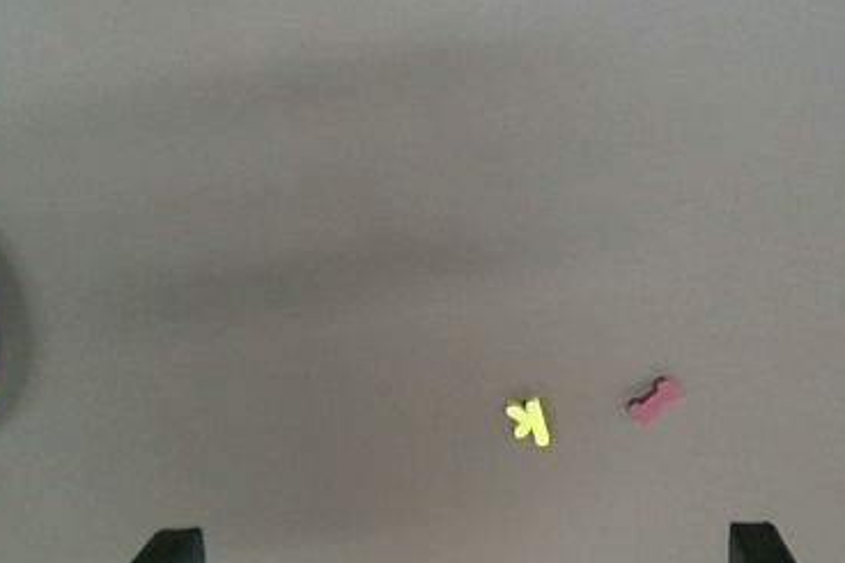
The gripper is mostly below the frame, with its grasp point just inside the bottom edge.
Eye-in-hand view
axial distance tip to the red letter located at (x=653, y=398): 0.400 metres.
gripper approach distance the yellow letter located at (x=522, y=417): 0.400 metres.
lateral correction for the red letter located at (x=653, y=398): Right.
the yellow letter located at (x=522, y=417) left/right of gripper: Right.
